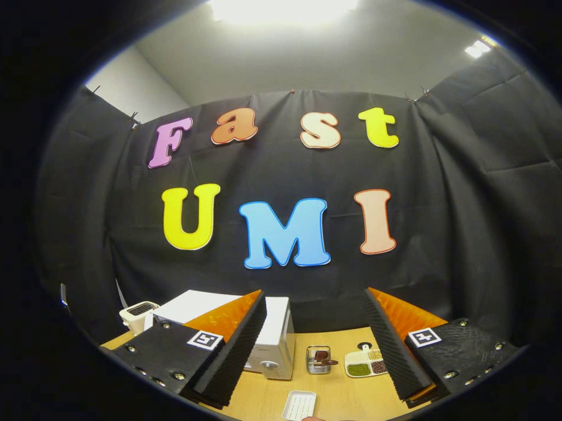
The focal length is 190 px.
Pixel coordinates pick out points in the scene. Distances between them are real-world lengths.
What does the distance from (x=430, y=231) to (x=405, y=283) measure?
282 millimetres

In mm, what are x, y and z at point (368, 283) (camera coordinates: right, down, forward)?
(345, 340, 647)

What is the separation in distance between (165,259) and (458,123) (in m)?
1.460

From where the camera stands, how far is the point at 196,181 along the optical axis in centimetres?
72.2

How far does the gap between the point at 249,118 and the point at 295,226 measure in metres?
0.583

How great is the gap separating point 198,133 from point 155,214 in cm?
45.6

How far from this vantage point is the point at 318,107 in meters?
0.771

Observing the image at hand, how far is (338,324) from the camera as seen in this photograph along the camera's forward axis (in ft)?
2.039

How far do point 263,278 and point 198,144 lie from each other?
27.91 inches

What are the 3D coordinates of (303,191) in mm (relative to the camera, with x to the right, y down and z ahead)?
(88, -85, 730)

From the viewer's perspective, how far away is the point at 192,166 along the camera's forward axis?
0.731 metres

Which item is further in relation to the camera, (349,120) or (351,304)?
(349,120)

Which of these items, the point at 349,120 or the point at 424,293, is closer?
the point at 424,293

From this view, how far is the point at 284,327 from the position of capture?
0.423 metres

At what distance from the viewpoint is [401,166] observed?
69.7cm

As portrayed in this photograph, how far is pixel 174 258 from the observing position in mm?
688

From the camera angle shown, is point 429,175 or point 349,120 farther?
point 349,120

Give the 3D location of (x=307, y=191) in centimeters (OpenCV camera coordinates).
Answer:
(10.4, -8.6, 73.1)

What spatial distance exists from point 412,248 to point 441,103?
2.758 feet

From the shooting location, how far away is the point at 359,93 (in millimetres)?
766

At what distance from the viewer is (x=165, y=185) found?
0.728 meters
